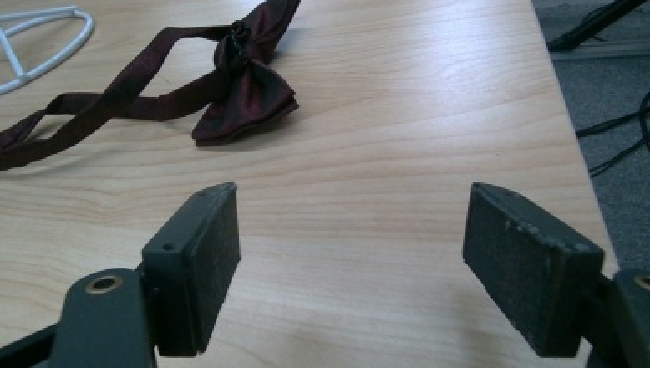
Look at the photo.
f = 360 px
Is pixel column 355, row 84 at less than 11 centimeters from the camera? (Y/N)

N

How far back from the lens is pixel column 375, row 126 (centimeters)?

Pixel column 375, row 126 sits about 17.7 centimeters away.

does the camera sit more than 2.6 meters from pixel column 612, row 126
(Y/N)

N

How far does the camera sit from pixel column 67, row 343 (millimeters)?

Roughly 51 millimeters.

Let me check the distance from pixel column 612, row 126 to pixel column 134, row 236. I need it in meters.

1.281 meters or so.

